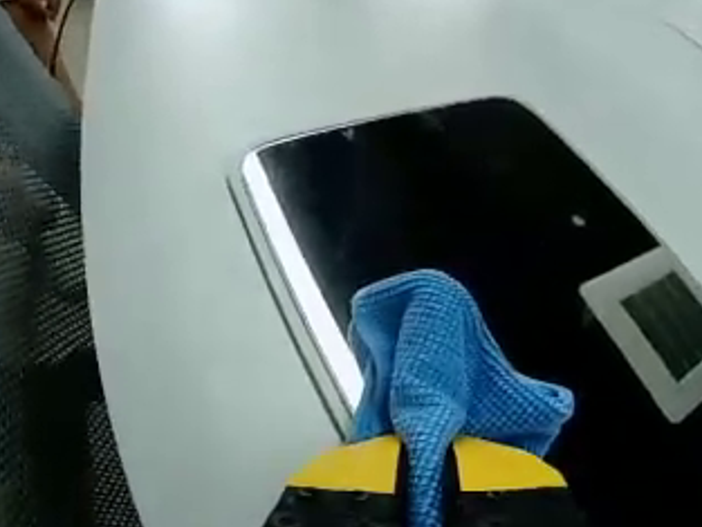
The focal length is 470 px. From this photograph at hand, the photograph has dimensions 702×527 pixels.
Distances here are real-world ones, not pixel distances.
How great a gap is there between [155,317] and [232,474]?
0.199ft

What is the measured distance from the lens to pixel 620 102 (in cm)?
26.5

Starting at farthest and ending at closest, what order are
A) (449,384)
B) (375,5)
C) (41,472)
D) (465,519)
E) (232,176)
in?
(375,5)
(232,176)
(41,472)
(449,384)
(465,519)

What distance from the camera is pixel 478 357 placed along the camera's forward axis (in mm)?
118

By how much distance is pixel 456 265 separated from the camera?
17.0cm

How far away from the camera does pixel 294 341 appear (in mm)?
152

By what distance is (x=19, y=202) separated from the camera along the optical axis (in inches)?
7.09

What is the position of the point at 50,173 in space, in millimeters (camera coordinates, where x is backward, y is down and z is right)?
(-206, -42, -157)

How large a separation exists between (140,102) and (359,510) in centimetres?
22.8

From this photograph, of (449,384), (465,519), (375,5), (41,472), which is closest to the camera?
(465,519)

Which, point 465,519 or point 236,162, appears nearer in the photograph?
point 465,519

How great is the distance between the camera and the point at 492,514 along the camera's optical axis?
7.3 centimetres

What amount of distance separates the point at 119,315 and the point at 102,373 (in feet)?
0.075

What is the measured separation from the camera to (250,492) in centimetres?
12.2

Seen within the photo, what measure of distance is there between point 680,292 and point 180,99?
0.851 ft

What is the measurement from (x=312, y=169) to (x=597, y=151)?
0.154 metres

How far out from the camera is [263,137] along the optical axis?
212 mm

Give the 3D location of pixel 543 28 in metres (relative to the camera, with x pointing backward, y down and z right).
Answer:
(-0.324, -0.190, 0.153)

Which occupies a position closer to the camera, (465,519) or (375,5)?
(465,519)

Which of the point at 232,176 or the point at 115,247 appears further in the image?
the point at 232,176

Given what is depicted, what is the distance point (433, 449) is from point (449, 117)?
0.573 ft

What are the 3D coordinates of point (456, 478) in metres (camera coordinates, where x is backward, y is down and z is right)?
(-0.087, 0.044, 0.020)

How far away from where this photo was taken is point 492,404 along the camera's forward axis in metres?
0.115
